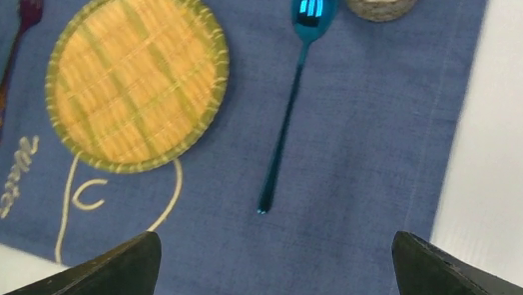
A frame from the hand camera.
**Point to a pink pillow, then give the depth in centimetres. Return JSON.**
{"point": null, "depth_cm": null}

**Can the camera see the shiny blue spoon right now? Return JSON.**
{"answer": true}

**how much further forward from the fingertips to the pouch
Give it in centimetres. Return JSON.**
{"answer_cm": null}

